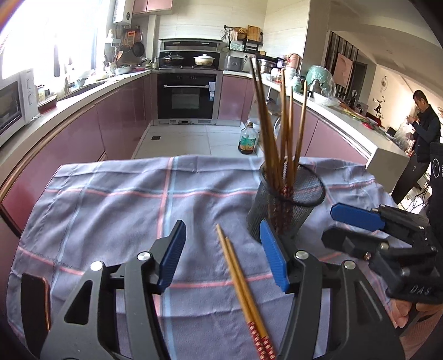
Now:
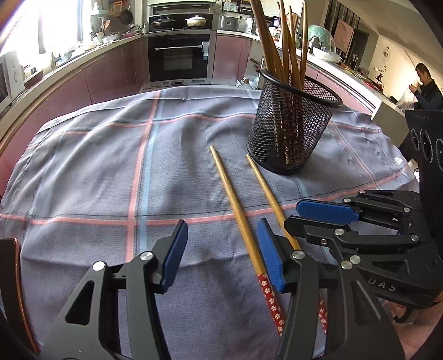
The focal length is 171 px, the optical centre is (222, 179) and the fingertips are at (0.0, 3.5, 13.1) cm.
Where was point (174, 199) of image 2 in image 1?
[189, 269]
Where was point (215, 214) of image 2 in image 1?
[218, 281]
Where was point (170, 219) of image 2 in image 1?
[186, 283]
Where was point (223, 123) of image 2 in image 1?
[227, 201]
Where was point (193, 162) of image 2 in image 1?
[203, 238]
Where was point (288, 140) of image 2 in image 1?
[279, 222]
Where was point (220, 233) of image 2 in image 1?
[222, 295]
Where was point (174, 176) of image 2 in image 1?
[188, 251]
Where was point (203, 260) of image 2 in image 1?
[209, 312]
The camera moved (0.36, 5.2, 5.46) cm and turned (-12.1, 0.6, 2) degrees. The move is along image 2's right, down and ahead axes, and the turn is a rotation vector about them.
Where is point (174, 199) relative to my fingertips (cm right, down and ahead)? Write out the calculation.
In image 1: (189, 269)
Lens distortion: too large to triangulate
Estimated depth: about 14.8 cm
Right of the camera: about -4.3 cm
Down from the camera: about 1.8 cm
Offset = (right, down, depth) - fingertips = (-4.3, 1.8, 14.8) - (0.0, 3.5, 13.1) = (-4.3, -1.7, 1.7) cm
Would the fingertips close on that exact spot? no
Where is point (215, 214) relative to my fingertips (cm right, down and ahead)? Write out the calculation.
In image 1: (218, 281)
Lens distortion: too large to triangulate
Estimated depth: about 14.5 cm
Right of the camera = (x - centre x) * depth / focal length = (215 - 222) * 14.5 / 171 = -0.6 cm
Down from the camera = (y - centre y) * depth / focal length = (214 - 179) * 14.5 / 171 = 3.0 cm
Offset = (right, down, depth) - fingertips = (-0.6, 3.0, 14.5) - (0.0, 3.5, 13.1) = (-0.6, -0.5, 1.4) cm
Would the fingertips close on that exact spot? no
